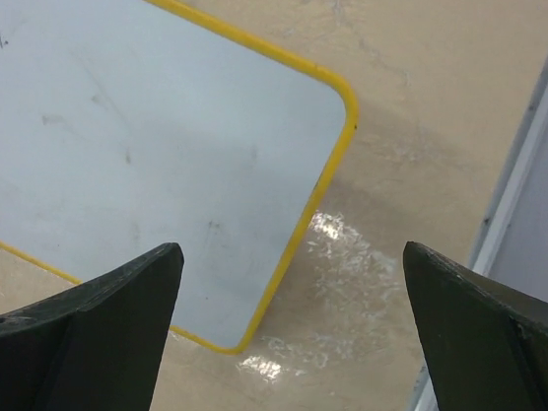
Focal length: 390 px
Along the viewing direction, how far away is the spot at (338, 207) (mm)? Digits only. 316
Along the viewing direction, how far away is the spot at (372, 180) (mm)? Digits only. 318
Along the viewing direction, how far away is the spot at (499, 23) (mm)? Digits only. 332
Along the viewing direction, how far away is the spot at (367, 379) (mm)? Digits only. 304
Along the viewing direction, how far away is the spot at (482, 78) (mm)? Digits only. 327
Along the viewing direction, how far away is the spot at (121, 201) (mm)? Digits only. 238
